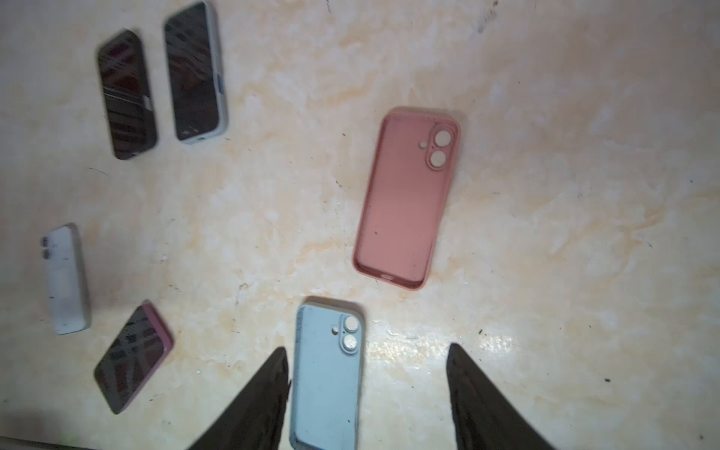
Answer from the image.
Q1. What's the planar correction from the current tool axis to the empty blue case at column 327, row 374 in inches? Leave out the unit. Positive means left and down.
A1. [+1.4, +6.5]

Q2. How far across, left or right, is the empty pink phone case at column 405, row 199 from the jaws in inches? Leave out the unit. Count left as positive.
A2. -1.6

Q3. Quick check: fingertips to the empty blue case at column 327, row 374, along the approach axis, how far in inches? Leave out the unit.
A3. 4.1

